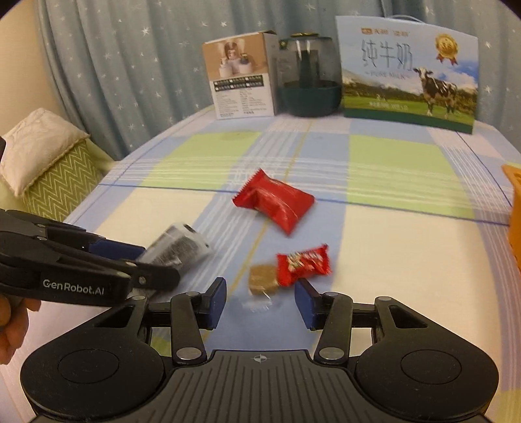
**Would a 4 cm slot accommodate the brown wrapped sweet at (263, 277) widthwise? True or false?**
True.

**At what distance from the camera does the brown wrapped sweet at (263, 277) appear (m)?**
Approximately 0.170 m.

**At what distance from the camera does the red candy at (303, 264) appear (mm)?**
Approximately 167 mm.

